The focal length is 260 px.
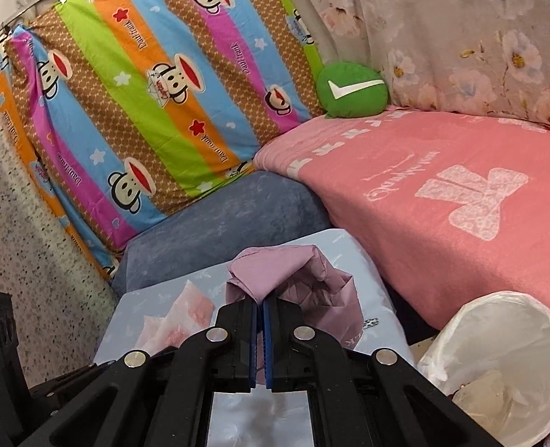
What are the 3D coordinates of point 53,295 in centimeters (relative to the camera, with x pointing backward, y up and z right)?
(-64.8, -26.2, -77.9)

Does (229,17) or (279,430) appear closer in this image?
(279,430)

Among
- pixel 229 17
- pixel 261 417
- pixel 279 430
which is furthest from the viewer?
pixel 229 17

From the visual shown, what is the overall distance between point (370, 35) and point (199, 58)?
0.75 m

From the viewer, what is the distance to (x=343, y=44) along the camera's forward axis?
1.03 meters

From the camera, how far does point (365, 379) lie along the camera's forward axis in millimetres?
67

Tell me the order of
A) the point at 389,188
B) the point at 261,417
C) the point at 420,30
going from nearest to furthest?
the point at 261,417
the point at 389,188
the point at 420,30

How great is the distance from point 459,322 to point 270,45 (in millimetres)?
1202

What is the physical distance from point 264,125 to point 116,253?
2.905 ft

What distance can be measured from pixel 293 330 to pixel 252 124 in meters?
1.10

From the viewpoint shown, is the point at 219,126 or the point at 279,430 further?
the point at 219,126

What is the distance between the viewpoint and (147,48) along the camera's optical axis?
0.74 meters

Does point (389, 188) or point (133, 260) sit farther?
point (133, 260)

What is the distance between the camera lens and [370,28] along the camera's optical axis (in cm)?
85.2

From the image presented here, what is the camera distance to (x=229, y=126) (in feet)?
3.39

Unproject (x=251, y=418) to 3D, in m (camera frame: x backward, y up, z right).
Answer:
(-0.293, -0.275, -0.029)

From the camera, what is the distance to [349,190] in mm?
640

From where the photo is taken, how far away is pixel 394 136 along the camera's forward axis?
2.638 feet

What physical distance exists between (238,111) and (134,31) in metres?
0.57

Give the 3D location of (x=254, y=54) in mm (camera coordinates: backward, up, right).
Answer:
(-961, 732, -79)

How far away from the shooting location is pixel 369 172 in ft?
2.15

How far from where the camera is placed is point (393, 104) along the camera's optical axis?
1099mm

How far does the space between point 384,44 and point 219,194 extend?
995 millimetres
